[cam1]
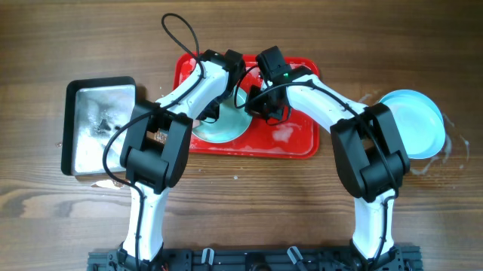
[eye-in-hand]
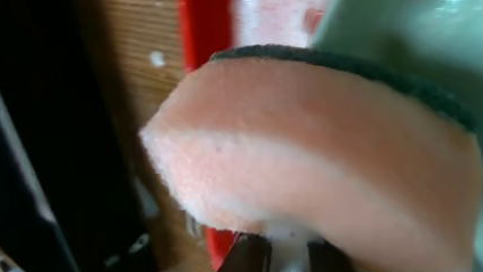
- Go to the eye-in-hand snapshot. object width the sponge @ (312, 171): 3.9 cm.
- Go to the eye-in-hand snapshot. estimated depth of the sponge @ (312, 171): 7.2 cm.
